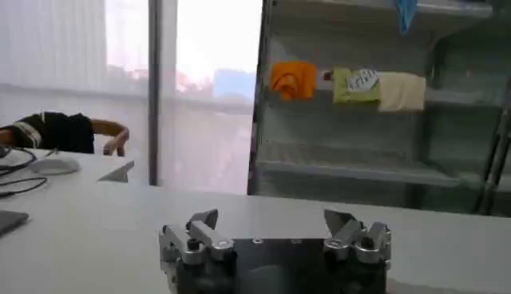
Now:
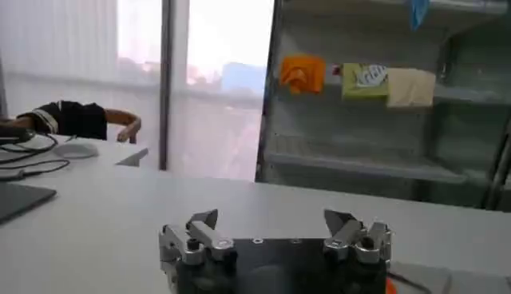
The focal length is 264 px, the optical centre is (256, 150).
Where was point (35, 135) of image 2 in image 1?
[11, 150]
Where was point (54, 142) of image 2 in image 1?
[32, 157]
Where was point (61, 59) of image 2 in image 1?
[45, 69]
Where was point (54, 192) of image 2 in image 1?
[26, 215]
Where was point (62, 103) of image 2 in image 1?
[45, 114]
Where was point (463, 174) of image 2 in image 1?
[457, 177]
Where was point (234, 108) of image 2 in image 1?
[224, 115]
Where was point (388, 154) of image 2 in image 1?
[381, 158]
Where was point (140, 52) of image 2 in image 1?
[129, 59]
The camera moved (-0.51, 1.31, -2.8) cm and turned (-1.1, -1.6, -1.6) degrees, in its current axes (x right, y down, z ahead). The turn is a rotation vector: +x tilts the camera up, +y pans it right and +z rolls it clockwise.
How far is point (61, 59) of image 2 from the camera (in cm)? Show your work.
Match in image 1: (45, 69)
Lens distortion: small
Corrected for the turn = (45, 69) rotated by (1.1, 1.6, 1.6) degrees = (58, 60)
Disparity in x = 58 - 61 = -3 px, too small to triangulate
Depth ≈ 180.1 cm
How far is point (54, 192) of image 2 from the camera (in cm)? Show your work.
Match in image 1: (26, 215)
Lens distortion: small
Corrected for the turn = (26, 215) rotated by (1.1, 1.6, 1.6) degrees = (38, 202)
Disparity in x = 38 - 54 = -16 px
Pixels from centre = 38 - 256 = -218 px
Depth = (focal length * move right - pixels from centre * move ahead) / disparity = (264 * (-0.51) - (-218) * (-2.8)) / (-16) = (-134.64 - 610.4) / (-16) = -745.04 / (-16) = 46.6 cm
